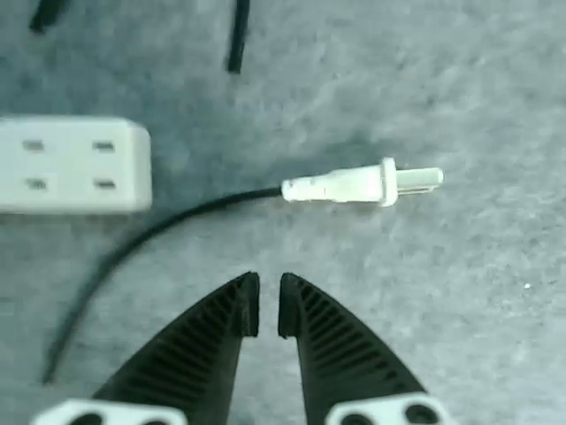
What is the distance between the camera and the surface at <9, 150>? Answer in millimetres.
About 123 mm
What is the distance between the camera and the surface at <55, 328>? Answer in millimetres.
About 155 mm
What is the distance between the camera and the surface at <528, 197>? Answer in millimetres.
About 148 mm
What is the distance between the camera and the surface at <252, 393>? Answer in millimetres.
About 162 mm
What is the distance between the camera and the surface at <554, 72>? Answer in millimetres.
About 140 mm
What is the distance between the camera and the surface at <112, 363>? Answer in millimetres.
About 159 mm
